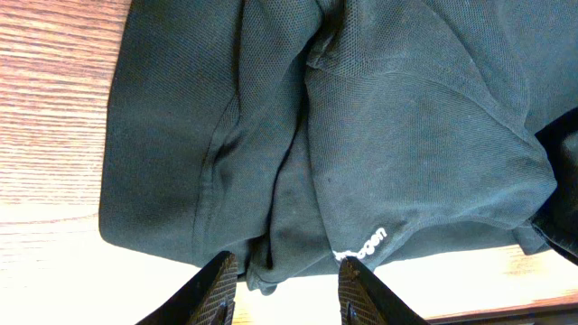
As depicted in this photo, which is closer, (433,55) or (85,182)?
(433,55)

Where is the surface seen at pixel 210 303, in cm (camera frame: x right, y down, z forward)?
(-1.9, 3.3, 6.8)

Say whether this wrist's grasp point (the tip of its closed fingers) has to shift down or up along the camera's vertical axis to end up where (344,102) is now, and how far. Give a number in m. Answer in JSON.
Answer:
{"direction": "up", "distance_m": 0.059}

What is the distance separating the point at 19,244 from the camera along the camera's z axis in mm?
193

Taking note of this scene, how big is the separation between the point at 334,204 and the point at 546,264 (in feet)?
1.088

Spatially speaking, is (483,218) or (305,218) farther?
(483,218)

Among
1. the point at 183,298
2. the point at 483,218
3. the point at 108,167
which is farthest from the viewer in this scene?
the point at 483,218

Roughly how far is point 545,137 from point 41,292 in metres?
0.388

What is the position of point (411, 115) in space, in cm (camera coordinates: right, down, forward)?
(5.9, -2.3, 14.2)

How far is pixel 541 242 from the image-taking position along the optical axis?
272mm

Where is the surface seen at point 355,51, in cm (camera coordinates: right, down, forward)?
(2.3, -4.0, 10.5)

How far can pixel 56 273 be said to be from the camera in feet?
0.706

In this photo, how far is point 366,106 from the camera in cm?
12.6

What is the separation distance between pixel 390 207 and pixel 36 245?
23.7cm

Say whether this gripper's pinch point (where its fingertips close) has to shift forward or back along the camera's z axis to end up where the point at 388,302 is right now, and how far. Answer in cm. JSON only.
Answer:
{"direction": "back", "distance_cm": 3.3}

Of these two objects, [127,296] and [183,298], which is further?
[127,296]

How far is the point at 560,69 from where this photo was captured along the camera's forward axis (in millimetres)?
171

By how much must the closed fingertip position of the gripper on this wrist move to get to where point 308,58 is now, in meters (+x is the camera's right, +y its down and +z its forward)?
(0.008, -0.075, 0.020)

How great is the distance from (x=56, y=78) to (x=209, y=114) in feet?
0.238

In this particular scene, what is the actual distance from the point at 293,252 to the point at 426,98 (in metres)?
0.122

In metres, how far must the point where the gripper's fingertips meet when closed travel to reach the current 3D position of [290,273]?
0.110

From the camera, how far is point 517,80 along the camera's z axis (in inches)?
6.06

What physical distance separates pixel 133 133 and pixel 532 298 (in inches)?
20.10

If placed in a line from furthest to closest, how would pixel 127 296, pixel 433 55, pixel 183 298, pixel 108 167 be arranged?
pixel 127 296 → pixel 108 167 → pixel 433 55 → pixel 183 298

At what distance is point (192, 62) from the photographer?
0.135 meters

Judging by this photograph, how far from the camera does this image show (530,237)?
0.868ft

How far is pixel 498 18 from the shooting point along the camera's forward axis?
0.452ft
